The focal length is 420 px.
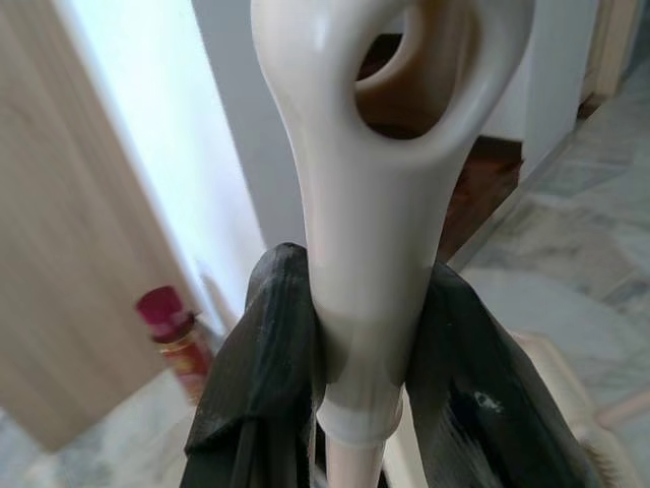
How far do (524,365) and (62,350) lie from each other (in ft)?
3.53

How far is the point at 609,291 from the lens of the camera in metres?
1.09

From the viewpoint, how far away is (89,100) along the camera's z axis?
823mm

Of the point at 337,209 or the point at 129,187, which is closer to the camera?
the point at 337,209

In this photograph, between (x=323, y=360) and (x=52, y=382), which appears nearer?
(x=323, y=360)

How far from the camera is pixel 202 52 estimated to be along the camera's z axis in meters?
0.48

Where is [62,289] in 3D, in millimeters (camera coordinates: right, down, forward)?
(-562, 102, 881)

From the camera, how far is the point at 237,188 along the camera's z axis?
0.62 metres

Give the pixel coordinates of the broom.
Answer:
(381, 203)

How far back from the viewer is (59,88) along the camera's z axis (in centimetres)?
79.1

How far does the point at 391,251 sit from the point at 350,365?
0.093 feet

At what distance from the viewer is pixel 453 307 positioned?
2.78 inches

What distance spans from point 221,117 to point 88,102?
1.516 feet

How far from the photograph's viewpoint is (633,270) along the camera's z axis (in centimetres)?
114.0

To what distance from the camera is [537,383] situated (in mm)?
63

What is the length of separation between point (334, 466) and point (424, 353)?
0.208ft

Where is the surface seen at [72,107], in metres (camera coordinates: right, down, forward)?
(-0.495, -0.263, 0.809)
